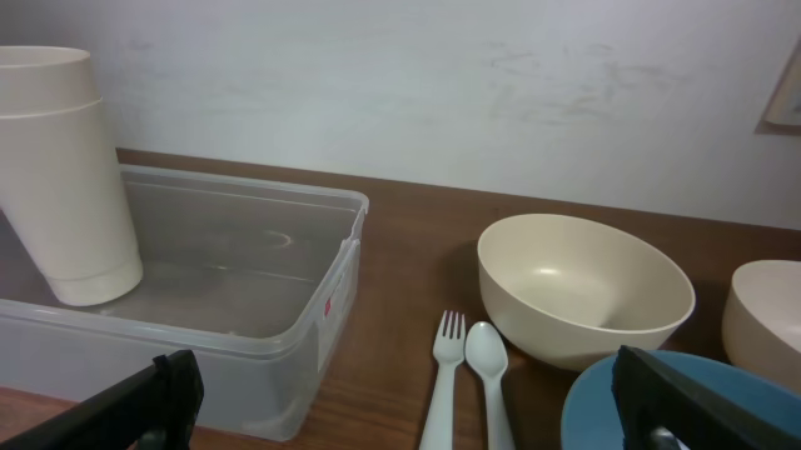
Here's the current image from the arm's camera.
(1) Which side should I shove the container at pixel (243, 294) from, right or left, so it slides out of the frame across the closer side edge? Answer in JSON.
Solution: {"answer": "right"}
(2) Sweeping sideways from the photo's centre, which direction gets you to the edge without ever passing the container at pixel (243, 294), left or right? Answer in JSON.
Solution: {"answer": "right"}
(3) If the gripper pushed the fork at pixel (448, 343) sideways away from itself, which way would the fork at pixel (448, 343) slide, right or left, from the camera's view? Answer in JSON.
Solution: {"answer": "right"}
